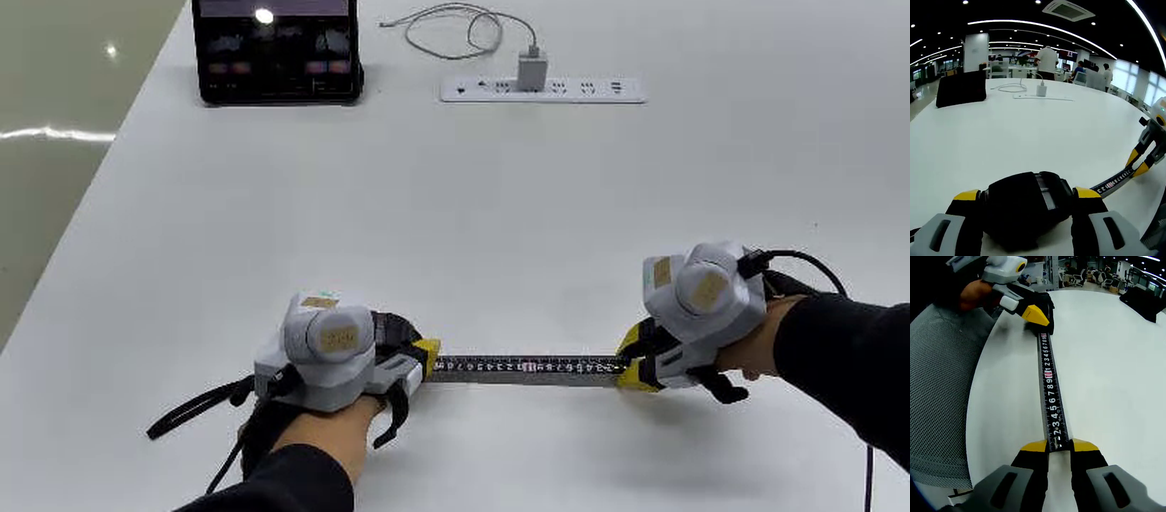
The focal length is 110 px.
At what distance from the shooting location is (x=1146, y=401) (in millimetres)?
116

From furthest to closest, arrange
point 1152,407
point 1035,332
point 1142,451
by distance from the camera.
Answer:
point 1035,332 → point 1152,407 → point 1142,451

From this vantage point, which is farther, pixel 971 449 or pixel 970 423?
pixel 970 423

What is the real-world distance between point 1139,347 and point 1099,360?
0.421 feet

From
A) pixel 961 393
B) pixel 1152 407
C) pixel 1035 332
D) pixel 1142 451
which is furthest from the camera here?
pixel 1035 332

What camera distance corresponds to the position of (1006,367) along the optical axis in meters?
0.197

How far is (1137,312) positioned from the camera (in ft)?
0.884

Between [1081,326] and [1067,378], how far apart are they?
155 millimetres

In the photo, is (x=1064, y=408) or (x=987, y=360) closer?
(x=1064, y=408)

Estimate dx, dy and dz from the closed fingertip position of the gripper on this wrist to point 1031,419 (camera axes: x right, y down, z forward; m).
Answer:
(-0.033, -0.020, 0.021)

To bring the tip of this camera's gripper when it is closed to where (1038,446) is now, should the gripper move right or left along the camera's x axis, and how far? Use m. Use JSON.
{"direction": "left", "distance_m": 0.025}

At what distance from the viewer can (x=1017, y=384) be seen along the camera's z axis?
6.83 inches

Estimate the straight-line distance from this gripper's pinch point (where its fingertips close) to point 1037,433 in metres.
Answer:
0.029

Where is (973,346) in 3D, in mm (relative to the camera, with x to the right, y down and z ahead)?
(-168, -95, 246)

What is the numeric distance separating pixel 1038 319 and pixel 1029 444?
0.185 m

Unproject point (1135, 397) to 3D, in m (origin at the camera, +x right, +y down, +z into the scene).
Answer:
(0.147, 0.019, 0.125)

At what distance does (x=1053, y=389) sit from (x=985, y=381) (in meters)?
0.125

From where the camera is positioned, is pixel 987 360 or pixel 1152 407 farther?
pixel 987 360

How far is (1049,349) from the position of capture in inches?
7.28

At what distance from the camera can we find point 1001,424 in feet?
0.478

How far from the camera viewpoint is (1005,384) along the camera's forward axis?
17.8 cm

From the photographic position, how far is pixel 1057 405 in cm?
13.3

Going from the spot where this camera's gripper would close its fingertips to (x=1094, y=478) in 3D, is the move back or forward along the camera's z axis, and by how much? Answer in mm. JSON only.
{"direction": "back", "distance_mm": 81}

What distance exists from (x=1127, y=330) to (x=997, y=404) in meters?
0.346

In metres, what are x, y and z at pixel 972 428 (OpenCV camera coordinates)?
(-0.109, 0.069, 0.150)

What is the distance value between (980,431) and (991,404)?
48 millimetres

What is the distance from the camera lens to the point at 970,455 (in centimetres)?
12.8
